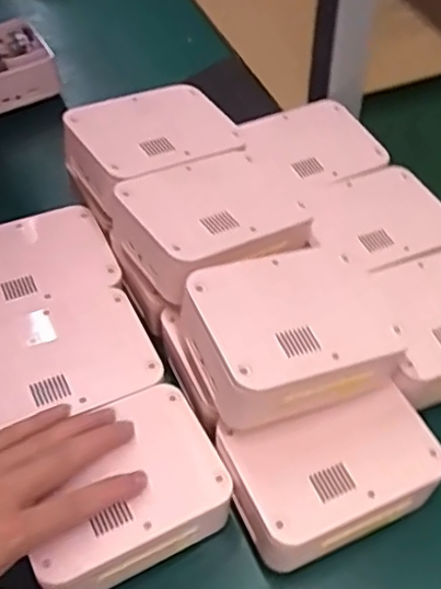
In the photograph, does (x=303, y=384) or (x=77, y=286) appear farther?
(x=77, y=286)

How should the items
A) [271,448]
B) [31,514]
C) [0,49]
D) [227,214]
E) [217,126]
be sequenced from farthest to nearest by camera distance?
1. [0,49]
2. [217,126]
3. [227,214]
4. [271,448]
5. [31,514]

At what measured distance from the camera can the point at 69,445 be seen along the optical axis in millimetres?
426

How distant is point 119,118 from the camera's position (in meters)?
0.559

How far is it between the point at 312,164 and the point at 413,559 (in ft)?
1.062

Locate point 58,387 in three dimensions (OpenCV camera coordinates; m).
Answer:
(-0.112, 0.064, 0.481)

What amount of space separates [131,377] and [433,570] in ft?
0.779

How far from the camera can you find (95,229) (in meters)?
0.579

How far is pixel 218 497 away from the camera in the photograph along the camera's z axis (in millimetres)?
430

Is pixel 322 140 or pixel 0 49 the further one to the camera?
pixel 0 49

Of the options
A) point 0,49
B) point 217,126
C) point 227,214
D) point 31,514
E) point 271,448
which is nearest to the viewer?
point 31,514

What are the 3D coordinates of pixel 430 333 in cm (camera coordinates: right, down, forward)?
(14.7, 2.7, 47.2)

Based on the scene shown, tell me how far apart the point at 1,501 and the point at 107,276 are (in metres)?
0.208

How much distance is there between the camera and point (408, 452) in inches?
16.96

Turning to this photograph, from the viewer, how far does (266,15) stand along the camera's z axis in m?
0.873

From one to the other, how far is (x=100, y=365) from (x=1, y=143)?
350 mm

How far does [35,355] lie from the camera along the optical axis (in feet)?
1.616

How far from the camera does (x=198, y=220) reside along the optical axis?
482 mm

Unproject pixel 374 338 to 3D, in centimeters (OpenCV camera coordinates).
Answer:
(9.8, 2.8, 42.9)

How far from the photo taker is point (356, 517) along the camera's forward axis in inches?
16.03

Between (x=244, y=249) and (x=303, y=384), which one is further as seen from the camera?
(x=244, y=249)

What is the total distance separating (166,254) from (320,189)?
17.4 centimetres

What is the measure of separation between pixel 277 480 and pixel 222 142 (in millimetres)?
272
